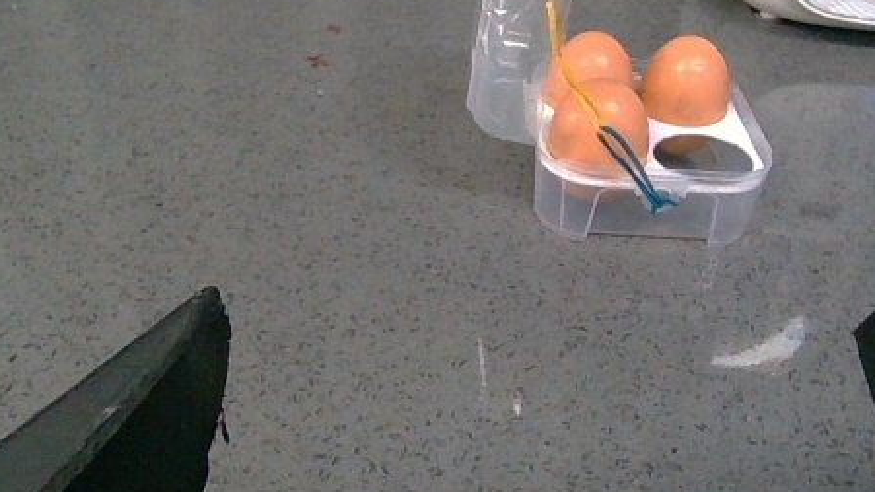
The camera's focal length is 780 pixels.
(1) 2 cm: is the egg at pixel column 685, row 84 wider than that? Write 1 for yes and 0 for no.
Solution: 1
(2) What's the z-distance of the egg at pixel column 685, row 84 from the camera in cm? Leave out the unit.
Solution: 34.8
